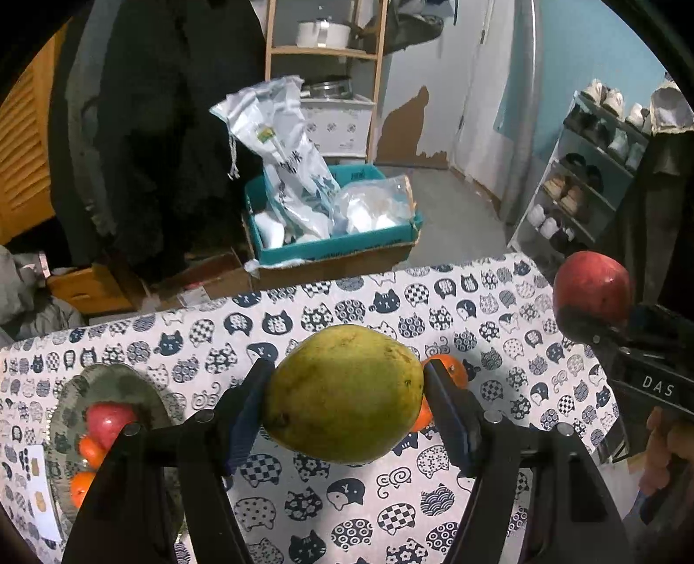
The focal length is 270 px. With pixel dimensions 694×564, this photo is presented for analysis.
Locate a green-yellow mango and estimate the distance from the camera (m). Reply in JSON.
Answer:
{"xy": [344, 392], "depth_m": 0.084}

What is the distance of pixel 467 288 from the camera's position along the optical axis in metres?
0.408

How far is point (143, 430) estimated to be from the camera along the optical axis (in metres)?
0.058

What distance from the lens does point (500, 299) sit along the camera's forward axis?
1.350 ft

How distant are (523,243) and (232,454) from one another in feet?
4.666

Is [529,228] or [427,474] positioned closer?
[427,474]

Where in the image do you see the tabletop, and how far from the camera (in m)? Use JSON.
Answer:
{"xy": [501, 302], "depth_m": 0.408}

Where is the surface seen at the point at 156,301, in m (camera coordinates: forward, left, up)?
(0.727, 0.626, -0.057)

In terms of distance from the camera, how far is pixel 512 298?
1.368ft

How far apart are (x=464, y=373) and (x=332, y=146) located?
2.069 ft

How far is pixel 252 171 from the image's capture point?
0.555m

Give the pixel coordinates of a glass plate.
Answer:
[124, 381]

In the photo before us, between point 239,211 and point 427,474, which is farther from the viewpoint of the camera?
point 239,211

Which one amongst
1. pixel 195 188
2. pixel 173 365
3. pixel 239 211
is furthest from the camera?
pixel 239 211

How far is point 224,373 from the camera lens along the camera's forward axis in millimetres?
260

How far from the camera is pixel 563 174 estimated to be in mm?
799

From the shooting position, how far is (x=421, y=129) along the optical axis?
149.0cm

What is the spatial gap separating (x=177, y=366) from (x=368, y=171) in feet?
2.111

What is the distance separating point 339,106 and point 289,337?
1.882 feet

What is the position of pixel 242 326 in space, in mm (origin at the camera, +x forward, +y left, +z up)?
(307, 126, -53)
